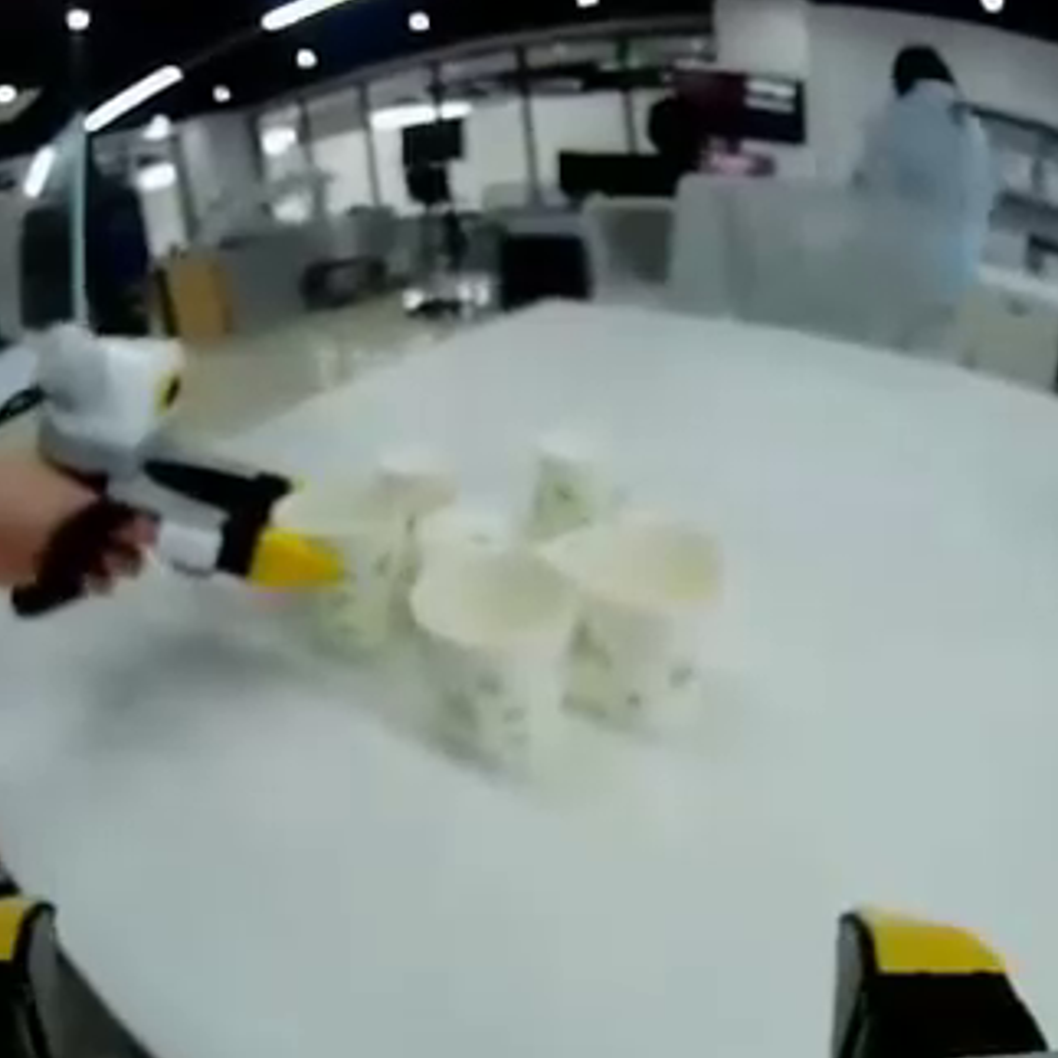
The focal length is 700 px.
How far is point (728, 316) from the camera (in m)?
1.057
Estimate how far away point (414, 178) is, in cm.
411.8
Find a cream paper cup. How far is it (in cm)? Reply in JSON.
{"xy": [492, 614], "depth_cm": 29.8}
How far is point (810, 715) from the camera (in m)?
0.321
